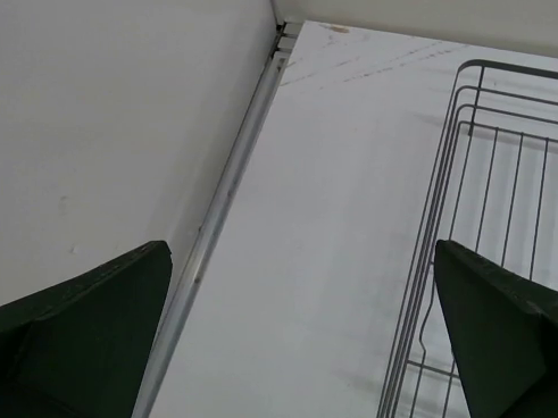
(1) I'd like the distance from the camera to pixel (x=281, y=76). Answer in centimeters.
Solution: 65.2 centimeters
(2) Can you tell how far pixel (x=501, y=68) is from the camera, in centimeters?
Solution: 47.1 centimeters
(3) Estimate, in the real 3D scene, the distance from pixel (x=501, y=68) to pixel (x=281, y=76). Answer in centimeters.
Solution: 30.6 centimeters
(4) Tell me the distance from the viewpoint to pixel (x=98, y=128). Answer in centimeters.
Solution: 38.5 centimeters
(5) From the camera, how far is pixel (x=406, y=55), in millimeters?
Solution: 622 millimeters
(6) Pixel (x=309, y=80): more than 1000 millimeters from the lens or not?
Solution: nope
